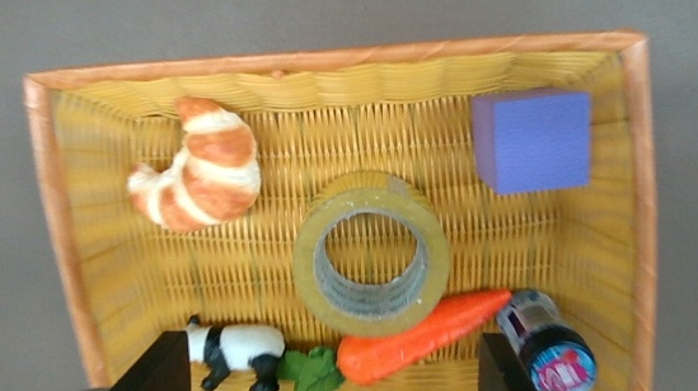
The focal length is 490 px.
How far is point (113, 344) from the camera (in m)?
0.363
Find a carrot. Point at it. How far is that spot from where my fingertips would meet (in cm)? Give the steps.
Where the fingertips would meet: pixel (334, 361), depth ≈ 16.4 cm
Carrot: pixel (368, 359), depth ≈ 37.4 cm
Ahead = object depth - fingertip depth = 37.4 - 16.4 = 21.0 cm
Right of the fingertips ≈ 1.3 cm
Down from the fingertips ≈ 7.8 cm
Distance = √(ahead² + right² + down²) = √(21.0² + 1.3² + 7.8²) = 22.4 cm
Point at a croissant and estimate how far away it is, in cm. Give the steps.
Pixel: (210, 185)
Opposite edges: (167, 227), (236, 116)
Span in the image = √((236 - 167)² + (227 - 116)²) = 131 px
Actual span ≈ 9.3 cm
Distance = focal length · actual span / span in the image = 490 · 9.3 / 131 = 34.8 cm
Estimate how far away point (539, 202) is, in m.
0.383
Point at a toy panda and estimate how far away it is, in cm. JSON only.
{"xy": [229, 348], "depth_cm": 37.5}
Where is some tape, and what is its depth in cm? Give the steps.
Pixel: (356, 309)
Opposite edges: (371, 172), (371, 335)
Span in the image = 335 - 172 = 163 px
Actual span ≈ 11.9 cm
Distance = focal length · actual span / span in the image = 490 · 11.9 / 163 = 35.8 cm
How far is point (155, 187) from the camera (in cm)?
35.0
